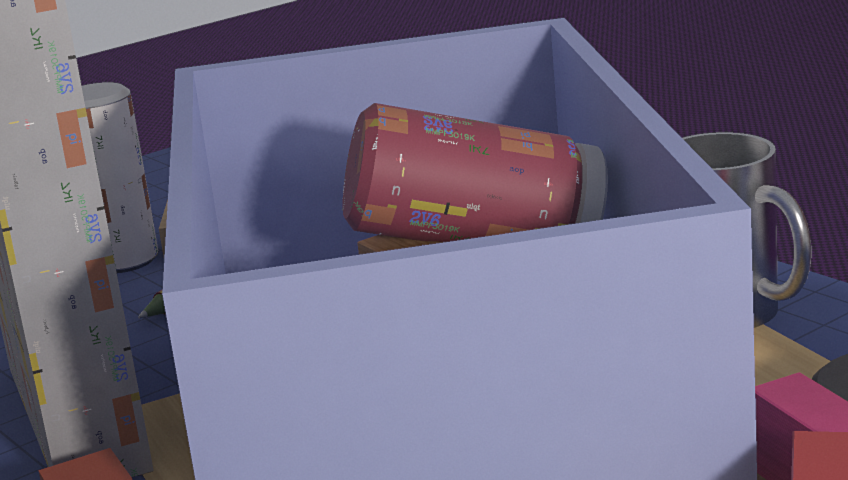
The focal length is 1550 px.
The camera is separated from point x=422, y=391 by 697 millimetres.
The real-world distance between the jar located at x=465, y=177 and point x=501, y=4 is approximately 4756 millimetres.
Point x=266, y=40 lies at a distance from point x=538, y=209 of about 4614 millimetres.
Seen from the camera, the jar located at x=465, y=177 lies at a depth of 851 millimetres.
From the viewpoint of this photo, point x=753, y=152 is 971 millimetres away.
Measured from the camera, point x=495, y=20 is 5322 millimetres away.
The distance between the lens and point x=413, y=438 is 704 millimetres.
